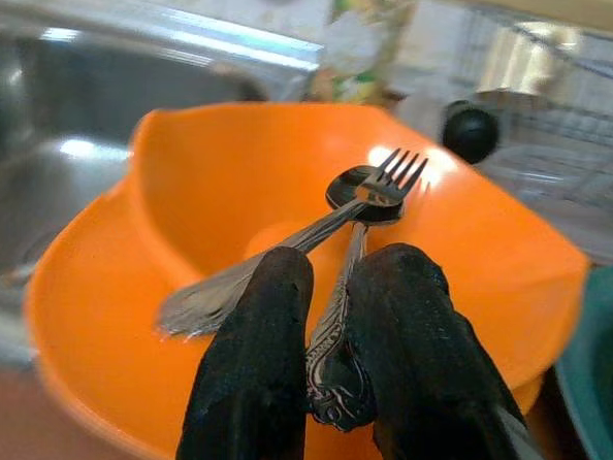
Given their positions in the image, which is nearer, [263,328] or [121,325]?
[263,328]

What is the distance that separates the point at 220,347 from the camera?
0.068 metres

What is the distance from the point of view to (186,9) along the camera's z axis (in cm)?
53.2

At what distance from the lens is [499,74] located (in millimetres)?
420

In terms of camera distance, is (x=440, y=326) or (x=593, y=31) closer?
(x=440, y=326)

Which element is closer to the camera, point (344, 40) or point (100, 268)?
point (100, 268)

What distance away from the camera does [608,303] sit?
0.224m

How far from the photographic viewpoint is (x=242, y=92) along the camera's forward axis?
467mm

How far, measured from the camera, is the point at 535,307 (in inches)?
6.53

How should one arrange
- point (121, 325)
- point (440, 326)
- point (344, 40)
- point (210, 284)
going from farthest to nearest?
point (344, 40) → point (121, 325) → point (210, 284) → point (440, 326)

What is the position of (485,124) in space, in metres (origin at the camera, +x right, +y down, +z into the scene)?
(0.140, -0.083, 0.325)

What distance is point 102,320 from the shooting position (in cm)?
16.2

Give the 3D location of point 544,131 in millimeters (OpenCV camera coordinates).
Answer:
(245, -102, 428)

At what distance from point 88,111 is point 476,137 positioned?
0.460 m

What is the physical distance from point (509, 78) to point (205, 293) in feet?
1.338

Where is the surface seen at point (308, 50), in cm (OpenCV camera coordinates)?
(0.2, -23.0, 52.3)

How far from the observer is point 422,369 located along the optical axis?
61 millimetres

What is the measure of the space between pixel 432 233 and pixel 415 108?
9.91 inches

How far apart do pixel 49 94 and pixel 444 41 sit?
490mm

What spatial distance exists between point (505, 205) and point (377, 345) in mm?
174

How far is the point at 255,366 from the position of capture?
0.062 m

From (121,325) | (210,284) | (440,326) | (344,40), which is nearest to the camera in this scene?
(440,326)

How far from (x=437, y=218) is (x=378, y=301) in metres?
0.167
